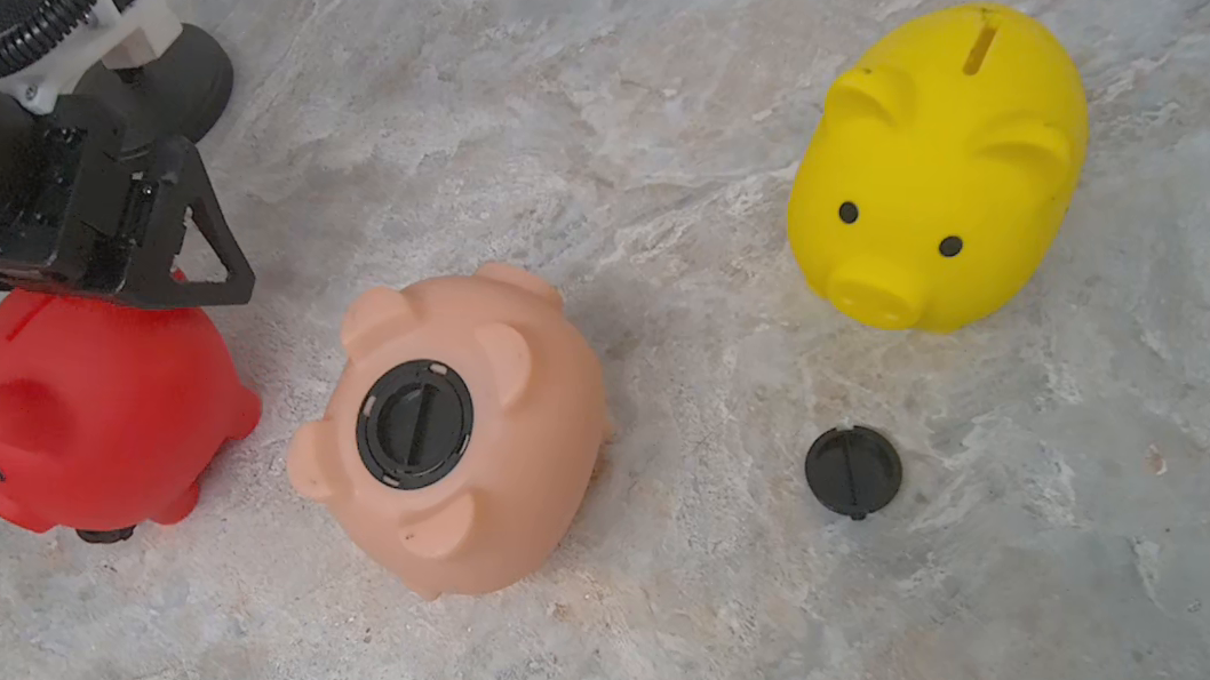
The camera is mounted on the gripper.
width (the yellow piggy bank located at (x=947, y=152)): 8.9cm
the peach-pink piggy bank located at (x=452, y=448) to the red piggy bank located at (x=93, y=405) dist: 15.9cm
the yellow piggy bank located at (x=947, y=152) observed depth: 26.4cm
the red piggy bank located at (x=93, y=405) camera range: 31.2cm
